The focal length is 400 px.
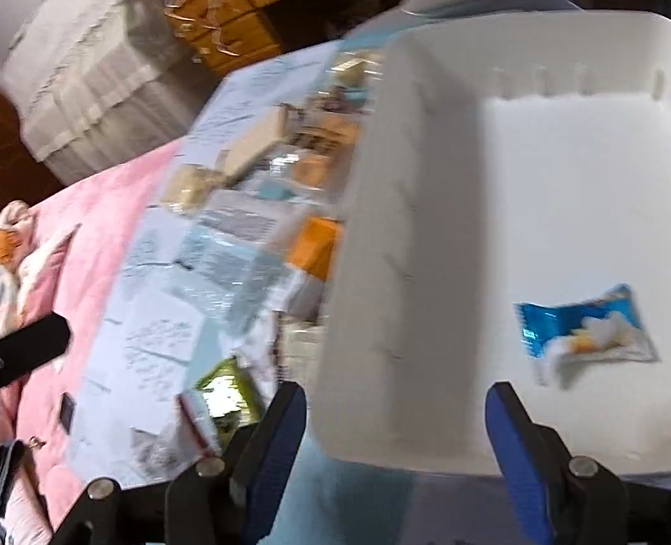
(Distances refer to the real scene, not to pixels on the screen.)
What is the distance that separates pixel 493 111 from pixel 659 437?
0.29 metres

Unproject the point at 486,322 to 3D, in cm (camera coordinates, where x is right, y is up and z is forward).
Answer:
(9.7, -3.2, 24.0)

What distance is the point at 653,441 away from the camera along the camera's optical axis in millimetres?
157

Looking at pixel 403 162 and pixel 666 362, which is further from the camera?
pixel 403 162

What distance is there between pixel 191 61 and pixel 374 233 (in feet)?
4.97

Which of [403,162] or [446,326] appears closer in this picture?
[446,326]

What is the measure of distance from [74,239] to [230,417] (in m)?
0.99

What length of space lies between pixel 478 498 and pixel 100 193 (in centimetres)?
117.7

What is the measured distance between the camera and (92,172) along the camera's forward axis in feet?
6.29

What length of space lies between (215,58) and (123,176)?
646mm

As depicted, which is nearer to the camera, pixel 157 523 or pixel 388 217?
pixel 157 523

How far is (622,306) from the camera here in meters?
0.19

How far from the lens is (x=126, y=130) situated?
158.4 centimetres

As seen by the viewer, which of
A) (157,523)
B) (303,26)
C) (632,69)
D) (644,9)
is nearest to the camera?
(157,523)

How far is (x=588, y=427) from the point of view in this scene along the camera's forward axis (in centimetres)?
18.1

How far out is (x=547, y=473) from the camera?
0.218 ft

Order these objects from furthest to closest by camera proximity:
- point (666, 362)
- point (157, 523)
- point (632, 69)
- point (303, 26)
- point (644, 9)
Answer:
point (303, 26) → point (644, 9) → point (632, 69) → point (666, 362) → point (157, 523)

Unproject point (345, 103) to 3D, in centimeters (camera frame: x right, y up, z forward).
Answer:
(0.6, 18.1, 39.6)

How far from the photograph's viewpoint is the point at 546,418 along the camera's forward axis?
0.20 m

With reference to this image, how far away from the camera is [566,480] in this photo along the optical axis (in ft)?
0.21

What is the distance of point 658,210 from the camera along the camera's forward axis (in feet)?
0.69

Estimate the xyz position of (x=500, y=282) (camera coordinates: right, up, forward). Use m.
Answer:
(0.110, -0.006, 0.247)

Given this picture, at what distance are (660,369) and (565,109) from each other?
0.23 metres
